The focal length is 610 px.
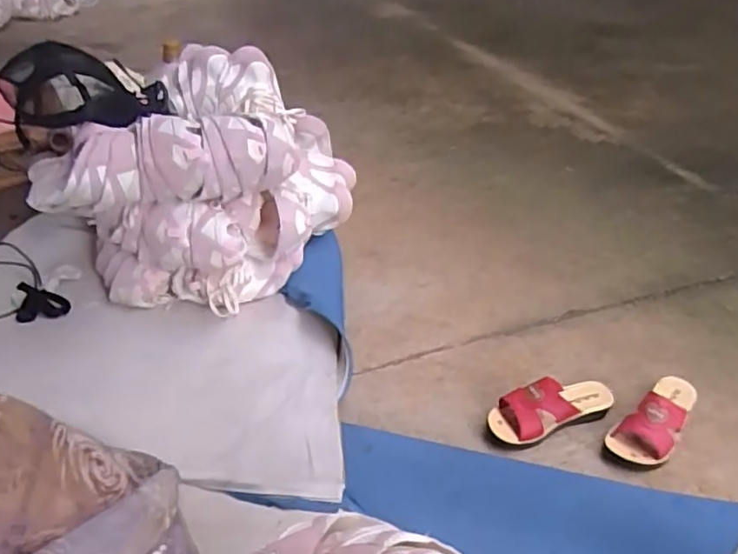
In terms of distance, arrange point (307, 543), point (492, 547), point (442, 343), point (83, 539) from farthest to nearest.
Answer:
point (442, 343), point (492, 547), point (307, 543), point (83, 539)

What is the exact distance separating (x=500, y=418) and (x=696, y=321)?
0.538 m

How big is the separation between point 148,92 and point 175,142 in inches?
8.28

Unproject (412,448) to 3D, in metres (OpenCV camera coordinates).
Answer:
(0.065, 0.257, 0.915)

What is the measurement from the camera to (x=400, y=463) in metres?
0.902

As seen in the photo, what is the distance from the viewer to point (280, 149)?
105.6cm

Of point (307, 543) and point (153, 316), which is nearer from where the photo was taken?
point (307, 543)

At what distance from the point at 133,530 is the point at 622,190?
1645 millimetres

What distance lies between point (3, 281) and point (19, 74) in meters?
0.410

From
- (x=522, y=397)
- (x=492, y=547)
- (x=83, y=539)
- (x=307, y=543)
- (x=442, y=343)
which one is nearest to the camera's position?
(x=83, y=539)

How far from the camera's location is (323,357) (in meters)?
1.050

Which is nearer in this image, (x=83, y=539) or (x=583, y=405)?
(x=83, y=539)

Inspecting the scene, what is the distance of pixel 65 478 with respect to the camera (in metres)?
0.255

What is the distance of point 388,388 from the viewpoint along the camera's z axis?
1.075m

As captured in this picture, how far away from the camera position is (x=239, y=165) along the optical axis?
1064mm

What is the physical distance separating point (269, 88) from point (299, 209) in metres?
0.267

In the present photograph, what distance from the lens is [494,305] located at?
126.2 cm

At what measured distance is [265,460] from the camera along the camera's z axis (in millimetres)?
910

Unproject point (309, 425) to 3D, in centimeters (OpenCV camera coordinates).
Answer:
(-9.5, 23.4, 95.5)

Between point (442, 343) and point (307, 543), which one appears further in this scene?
point (442, 343)

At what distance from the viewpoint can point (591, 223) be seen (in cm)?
149.7

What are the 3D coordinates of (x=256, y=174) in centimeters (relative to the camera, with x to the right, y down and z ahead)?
(-19.6, -17.8, 106.8)

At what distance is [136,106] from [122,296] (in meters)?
0.361
